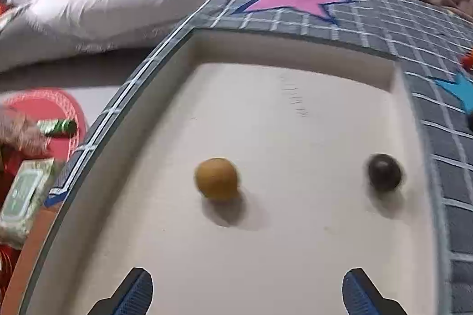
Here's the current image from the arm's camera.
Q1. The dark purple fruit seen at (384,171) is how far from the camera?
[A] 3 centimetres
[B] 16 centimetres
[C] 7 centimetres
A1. B

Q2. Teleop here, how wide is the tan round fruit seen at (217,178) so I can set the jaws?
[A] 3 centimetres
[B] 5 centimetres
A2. A

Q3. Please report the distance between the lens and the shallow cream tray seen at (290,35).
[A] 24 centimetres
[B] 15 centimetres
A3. A

